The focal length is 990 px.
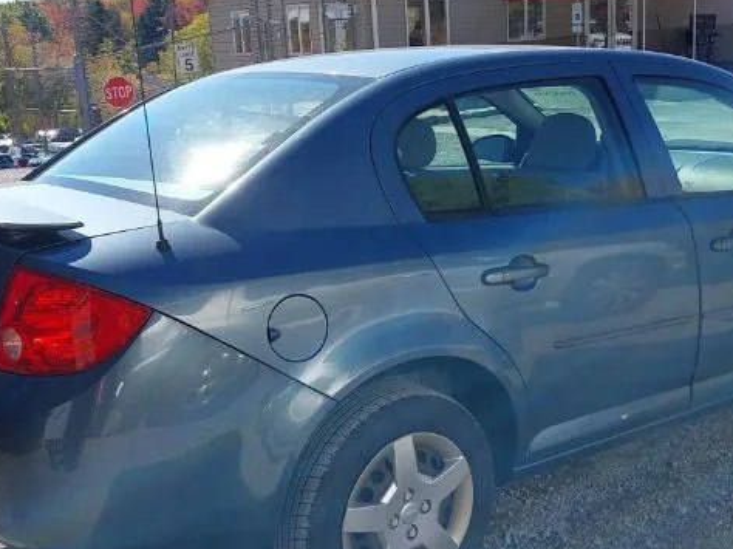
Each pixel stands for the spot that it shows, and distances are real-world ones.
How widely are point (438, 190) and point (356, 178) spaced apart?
0.30m

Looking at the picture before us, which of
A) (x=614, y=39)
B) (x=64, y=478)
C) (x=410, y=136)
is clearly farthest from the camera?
(x=614, y=39)

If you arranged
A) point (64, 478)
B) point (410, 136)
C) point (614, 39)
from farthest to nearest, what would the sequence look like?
point (614, 39) > point (410, 136) > point (64, 478)

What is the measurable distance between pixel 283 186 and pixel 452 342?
0.65 m

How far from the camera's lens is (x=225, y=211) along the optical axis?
2650 millimetres

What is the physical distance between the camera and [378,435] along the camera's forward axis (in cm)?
272

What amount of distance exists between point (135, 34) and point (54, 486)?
130 centimetres

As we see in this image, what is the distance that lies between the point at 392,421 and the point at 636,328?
0.99m

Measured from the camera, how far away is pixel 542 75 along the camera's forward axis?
328 centimetres

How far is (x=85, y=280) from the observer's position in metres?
2.45

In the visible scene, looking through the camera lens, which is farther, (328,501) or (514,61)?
(514,61)

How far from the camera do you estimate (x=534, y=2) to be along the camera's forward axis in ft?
88.8

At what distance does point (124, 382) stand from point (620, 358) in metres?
1.63

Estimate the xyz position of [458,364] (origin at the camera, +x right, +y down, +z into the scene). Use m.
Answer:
(0.27, 0.26, 2.90)

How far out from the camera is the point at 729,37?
3044 cm

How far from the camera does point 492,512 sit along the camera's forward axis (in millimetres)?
3377

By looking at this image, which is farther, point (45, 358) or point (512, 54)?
point (512, 54)

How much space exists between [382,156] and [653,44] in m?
28.7

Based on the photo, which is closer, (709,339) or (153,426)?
(153,426)

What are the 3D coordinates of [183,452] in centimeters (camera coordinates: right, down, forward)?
(-46, 45, 252)

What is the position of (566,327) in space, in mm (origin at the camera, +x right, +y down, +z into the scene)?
(627, 164, 3078)

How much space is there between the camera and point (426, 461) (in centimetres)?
289

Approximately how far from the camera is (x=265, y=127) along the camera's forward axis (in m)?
3.01
